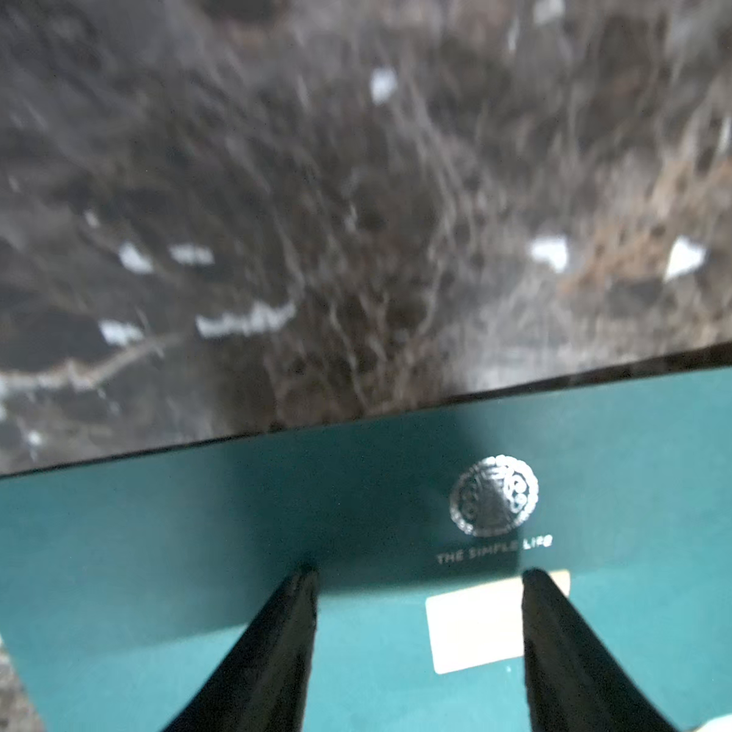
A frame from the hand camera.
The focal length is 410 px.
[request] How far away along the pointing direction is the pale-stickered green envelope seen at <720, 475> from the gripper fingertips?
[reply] 1.4 centimetres
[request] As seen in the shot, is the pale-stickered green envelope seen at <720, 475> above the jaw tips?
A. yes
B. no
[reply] A.
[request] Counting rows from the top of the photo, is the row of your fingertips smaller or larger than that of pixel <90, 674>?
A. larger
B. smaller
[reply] B.
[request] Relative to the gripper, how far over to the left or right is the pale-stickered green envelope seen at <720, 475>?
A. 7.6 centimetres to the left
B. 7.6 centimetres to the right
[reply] B.
